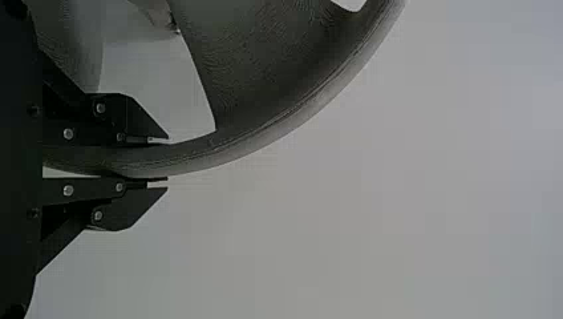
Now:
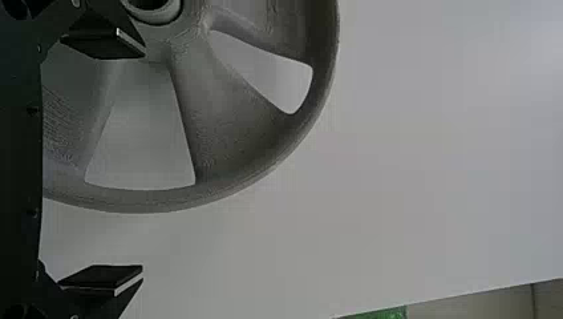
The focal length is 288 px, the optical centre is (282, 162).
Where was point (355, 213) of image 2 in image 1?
[373, 244]
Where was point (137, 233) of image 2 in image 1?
hidden
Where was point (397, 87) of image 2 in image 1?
[447, 92]
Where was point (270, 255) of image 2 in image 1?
[255, 281]
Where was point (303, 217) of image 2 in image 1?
[305, 238]
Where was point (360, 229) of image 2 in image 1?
[378, 266]
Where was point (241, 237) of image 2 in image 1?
[221, 250]
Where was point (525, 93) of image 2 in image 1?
out of view
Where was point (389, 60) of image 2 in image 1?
[440, 59]
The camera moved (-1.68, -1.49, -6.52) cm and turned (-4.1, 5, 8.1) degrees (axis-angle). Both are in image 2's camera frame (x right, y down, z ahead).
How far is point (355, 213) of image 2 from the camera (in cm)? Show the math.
Match in image 1: (373, 244)
Lens distortion: small
With the camera's turn undone = (373, 244) rotated by (4.1, -5, -8.1) degrees = (354, 209)
Parallax in y = 209 - 213 = -4 px, too small to triangulate
Depth by eye ≈ 32.2 cm
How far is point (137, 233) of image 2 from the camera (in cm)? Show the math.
Match in image 1: hidden, so can't triangulate
Depth by eye ≈ 27.8 cm
